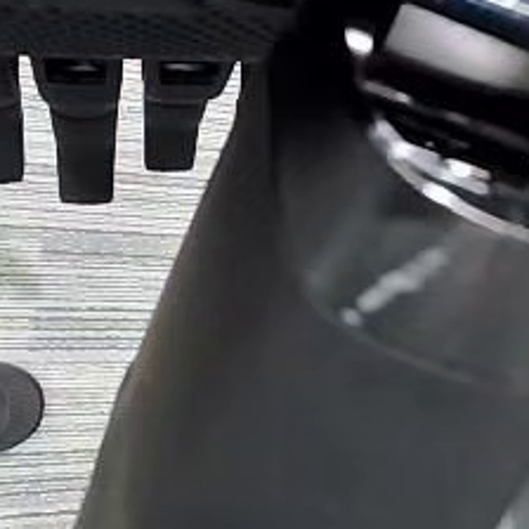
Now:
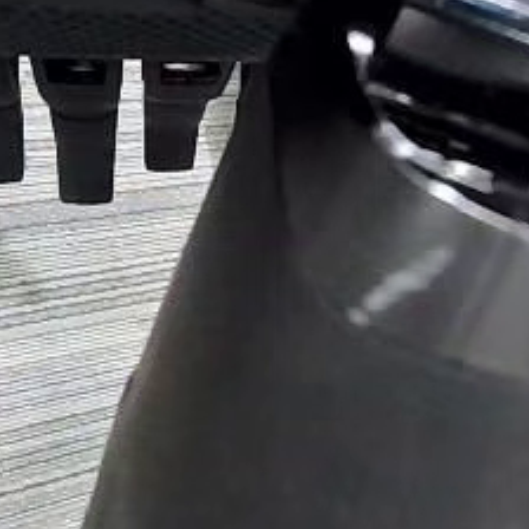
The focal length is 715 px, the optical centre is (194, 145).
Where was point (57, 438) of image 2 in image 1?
hidden
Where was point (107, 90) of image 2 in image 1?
on the gripper
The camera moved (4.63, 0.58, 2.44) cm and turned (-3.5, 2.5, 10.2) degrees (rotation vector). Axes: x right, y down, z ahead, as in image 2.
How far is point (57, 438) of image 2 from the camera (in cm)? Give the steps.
In image 1: hidden, so can't triangulate
Depth by eye: about 57.0 cm
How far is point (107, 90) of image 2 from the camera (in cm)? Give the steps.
In image 1: it moves with the camera, so can't triangulate
Depth by eye: about 13.1 cm
